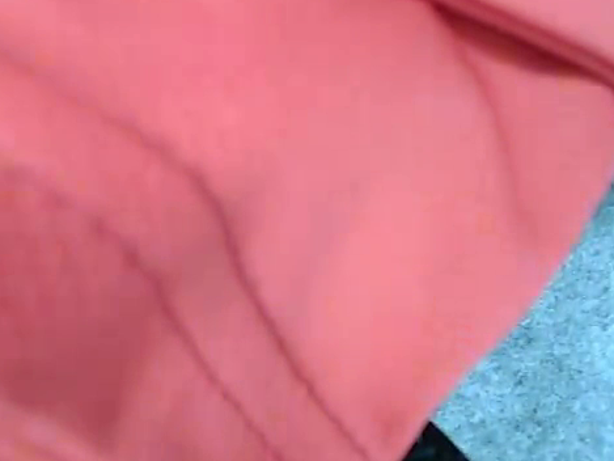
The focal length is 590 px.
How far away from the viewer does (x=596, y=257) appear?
0.480 ft

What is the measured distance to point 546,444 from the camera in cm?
15.6

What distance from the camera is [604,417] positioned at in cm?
15.7

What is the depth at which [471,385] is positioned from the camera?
0.148 metres

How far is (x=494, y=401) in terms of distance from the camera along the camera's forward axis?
0.493 feet

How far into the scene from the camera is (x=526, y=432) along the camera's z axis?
15.4 cm

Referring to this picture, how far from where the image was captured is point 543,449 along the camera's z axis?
156 mm

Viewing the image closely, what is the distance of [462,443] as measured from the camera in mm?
151

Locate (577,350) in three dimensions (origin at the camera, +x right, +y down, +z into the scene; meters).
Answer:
(0.068, 0.030, 0.151)

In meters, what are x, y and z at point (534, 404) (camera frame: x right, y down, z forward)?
(0.058, 0.044, 0.153)

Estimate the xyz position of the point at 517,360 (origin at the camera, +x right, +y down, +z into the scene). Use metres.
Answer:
(0.052, 0.032, 0.149)

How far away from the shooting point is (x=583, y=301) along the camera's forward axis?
14.9 cm
